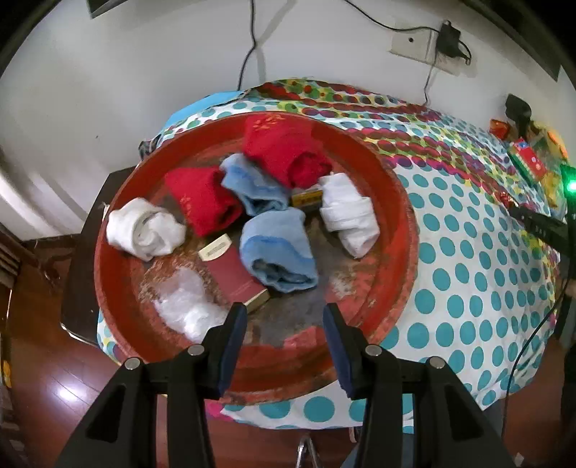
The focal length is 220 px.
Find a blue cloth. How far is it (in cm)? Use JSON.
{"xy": [274, 246], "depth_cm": 15.0}
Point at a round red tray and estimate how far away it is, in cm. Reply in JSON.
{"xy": [284, 361], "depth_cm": 15.4}
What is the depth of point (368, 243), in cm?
17.8
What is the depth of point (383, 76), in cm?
30.3
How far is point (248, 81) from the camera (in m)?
0.34
